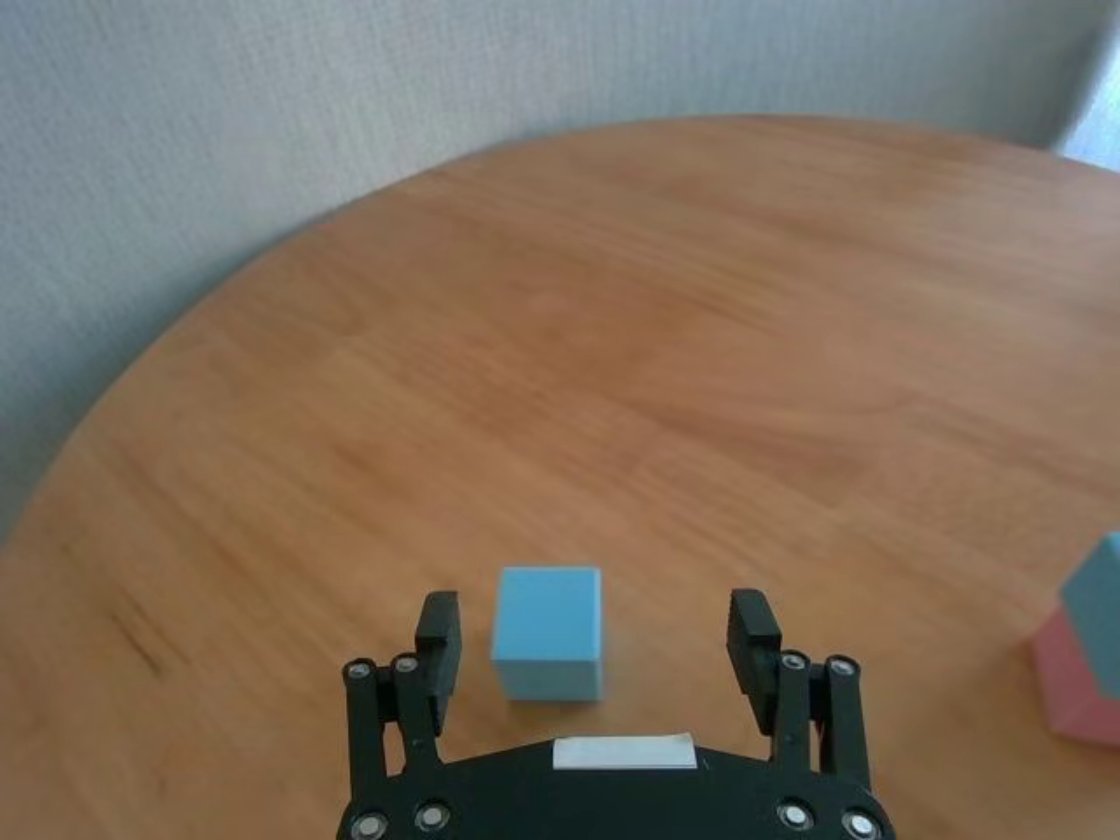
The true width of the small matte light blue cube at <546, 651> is 3.1 cm.
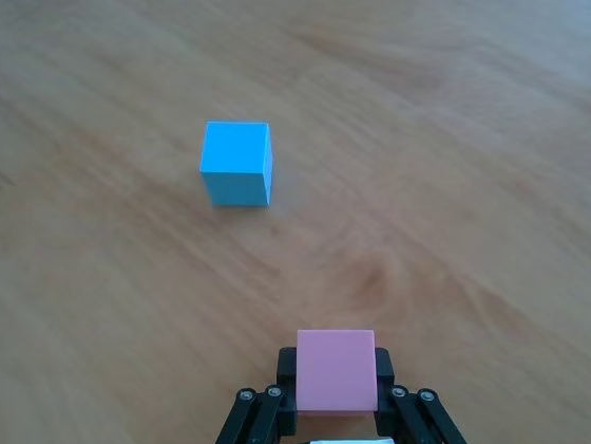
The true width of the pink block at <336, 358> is 2.9 cm.
